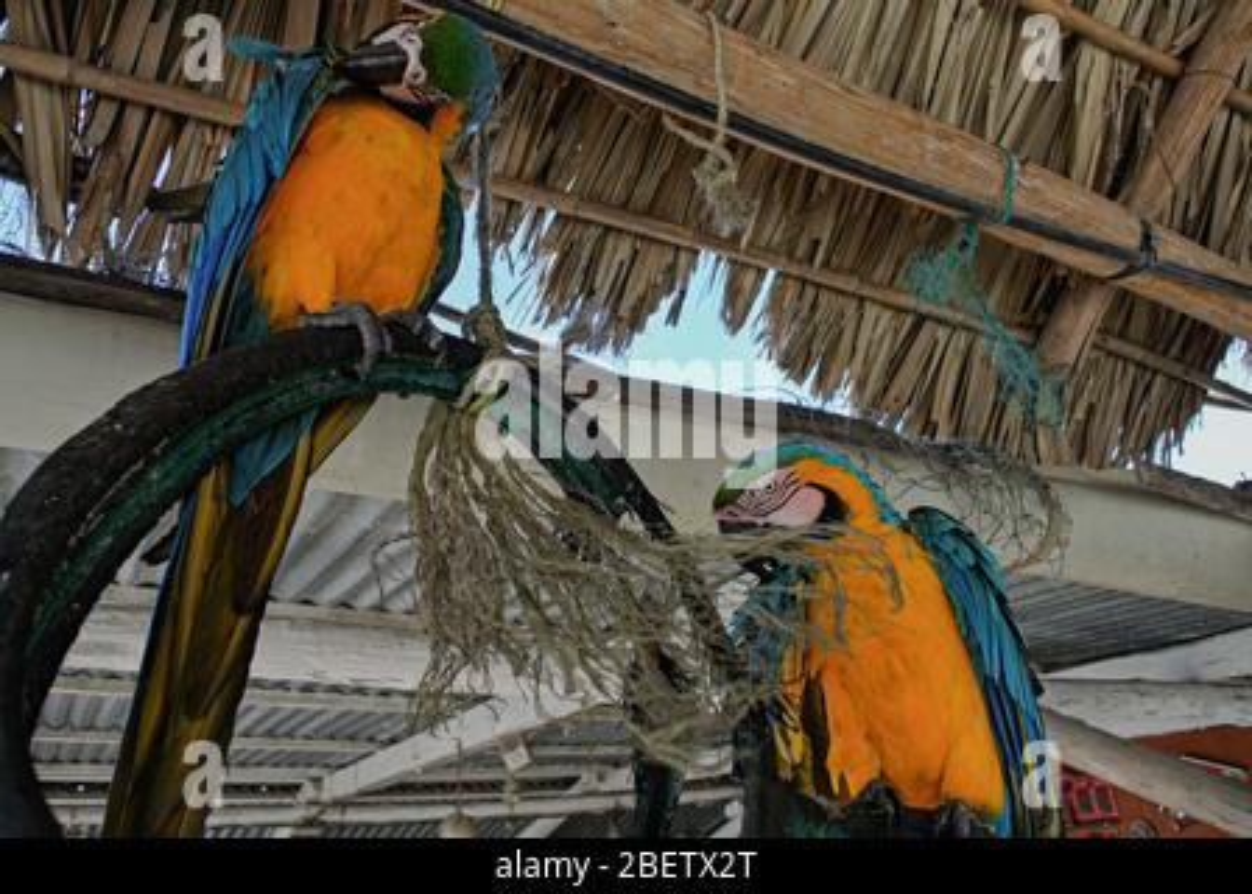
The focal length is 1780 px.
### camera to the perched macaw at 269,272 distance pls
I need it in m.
1.58

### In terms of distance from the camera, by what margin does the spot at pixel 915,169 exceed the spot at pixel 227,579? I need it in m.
0.99

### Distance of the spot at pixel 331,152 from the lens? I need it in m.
1.63

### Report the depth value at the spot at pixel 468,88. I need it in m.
1.64

